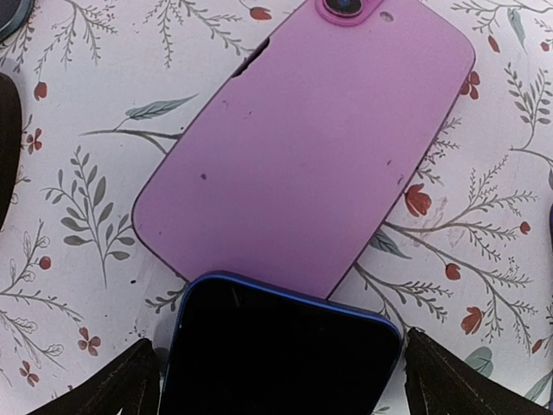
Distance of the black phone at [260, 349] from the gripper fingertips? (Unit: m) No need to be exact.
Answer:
0.02
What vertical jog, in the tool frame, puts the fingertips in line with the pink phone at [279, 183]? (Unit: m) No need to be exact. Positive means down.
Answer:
-0.05
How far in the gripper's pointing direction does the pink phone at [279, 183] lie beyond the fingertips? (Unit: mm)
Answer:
24
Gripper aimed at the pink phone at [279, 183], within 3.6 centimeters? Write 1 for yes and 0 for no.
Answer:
0
